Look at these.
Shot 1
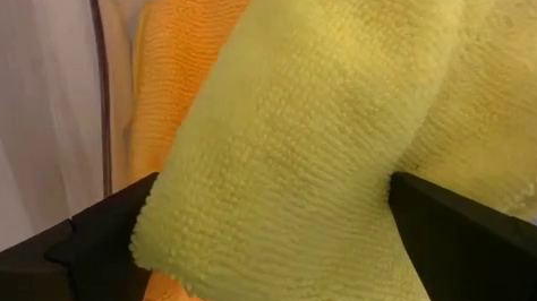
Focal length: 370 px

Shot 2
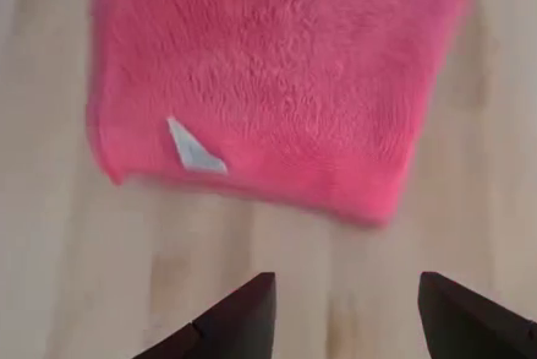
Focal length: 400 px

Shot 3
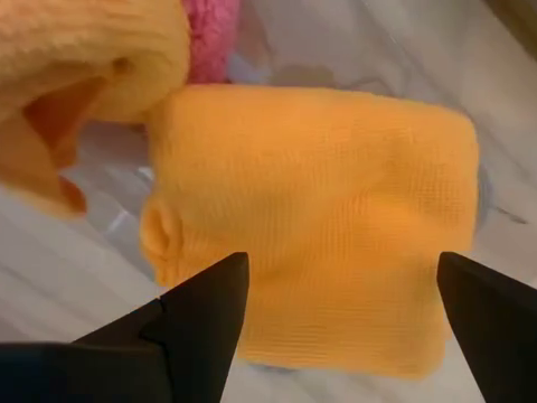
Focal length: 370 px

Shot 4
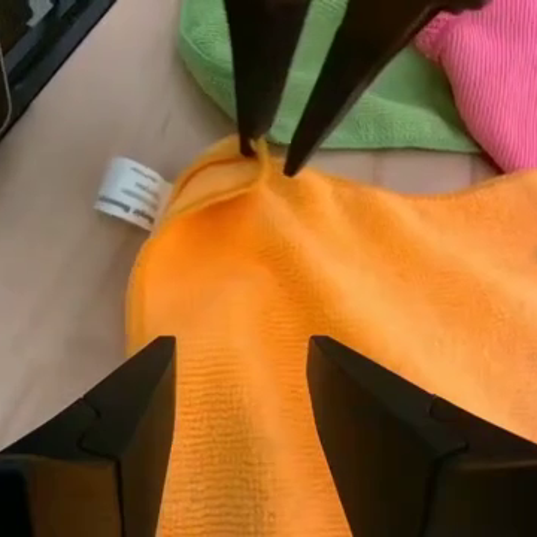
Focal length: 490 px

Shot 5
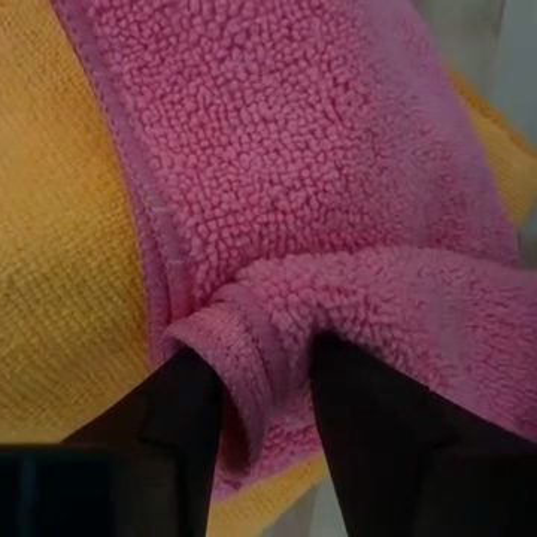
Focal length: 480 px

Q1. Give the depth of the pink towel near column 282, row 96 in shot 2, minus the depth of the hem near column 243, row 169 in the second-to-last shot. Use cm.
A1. 4.6 centimeters.

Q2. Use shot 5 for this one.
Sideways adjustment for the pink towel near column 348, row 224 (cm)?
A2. 1.8 centimeters to the right.

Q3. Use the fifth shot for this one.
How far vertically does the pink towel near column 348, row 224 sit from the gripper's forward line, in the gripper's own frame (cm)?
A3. 2.7 centimeters up.

